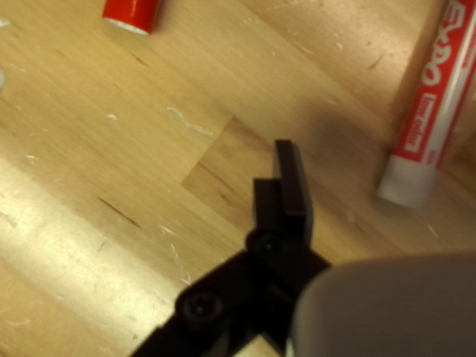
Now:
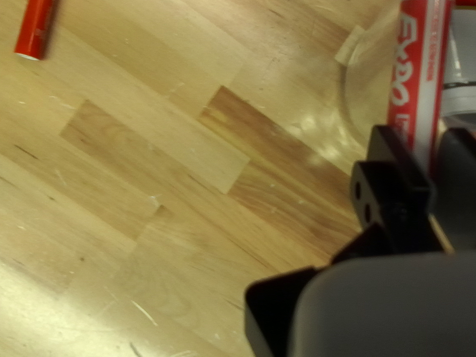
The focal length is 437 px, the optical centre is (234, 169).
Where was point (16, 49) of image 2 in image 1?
[106, 9]
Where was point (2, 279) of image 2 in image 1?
out of view
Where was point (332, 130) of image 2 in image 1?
out of view
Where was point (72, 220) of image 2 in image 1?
hidden
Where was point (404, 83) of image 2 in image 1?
moved
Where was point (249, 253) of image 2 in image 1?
out of view
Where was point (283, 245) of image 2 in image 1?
out of view
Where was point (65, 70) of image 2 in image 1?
[198, 57]
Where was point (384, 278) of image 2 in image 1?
on the gripper
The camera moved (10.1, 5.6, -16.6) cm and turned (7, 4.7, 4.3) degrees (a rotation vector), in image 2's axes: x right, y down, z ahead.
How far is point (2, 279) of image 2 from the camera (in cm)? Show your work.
Match in image 1: out of view, so can't triangulate
Depth by eye ≈ 33.4 cm
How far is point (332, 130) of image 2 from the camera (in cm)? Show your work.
Match in image 1: out of view, so can't triangulate
Depth by eye ≈ 36.1 cm
